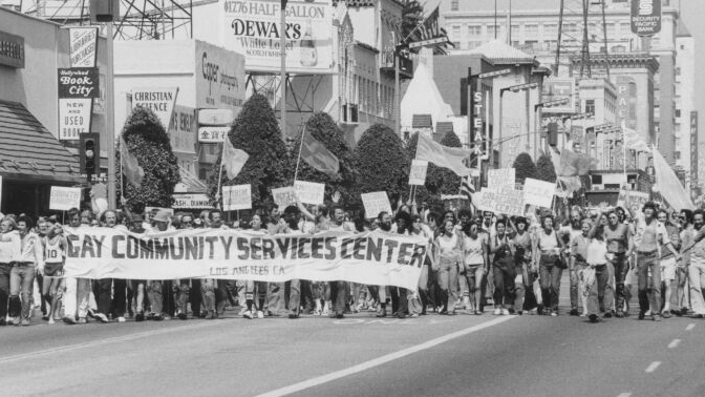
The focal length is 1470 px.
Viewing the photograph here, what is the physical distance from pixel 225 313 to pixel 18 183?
12.8m

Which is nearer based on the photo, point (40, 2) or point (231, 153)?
point (231, 153)

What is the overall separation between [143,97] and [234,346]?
33.9 meters

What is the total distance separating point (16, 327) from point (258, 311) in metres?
3.99

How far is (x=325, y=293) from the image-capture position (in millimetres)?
24862

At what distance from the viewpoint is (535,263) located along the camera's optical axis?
2427 centimetres

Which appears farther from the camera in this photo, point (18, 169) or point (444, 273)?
point (18, 169)

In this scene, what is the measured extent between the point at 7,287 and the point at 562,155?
3300 cm

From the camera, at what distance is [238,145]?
47.7 m

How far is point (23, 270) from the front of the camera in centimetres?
2291

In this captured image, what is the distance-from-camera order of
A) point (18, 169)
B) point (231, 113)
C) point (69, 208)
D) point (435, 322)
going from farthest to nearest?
point (231, 113) > point (18, 169) > point (69, 208) > point (435, 322)

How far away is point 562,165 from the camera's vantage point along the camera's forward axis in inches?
2058

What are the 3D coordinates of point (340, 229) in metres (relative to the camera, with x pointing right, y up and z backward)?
(-0.20, -0.52, -24.90)

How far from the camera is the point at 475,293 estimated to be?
25041 millimetres

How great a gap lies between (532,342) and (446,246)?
5.81 meters

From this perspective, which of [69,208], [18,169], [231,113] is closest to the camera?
[69,208]

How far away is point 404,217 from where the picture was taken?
82.7 feet

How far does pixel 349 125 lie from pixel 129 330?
5025cm

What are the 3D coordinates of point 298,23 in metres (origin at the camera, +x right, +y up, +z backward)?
(-2.45, 7.93, -66.56)

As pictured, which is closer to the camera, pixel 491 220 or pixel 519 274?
pixel 519 274

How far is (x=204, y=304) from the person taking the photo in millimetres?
24411

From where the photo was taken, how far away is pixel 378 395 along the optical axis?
538 inches

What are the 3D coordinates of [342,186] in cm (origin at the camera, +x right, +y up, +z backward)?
(-37, 45, -5516)
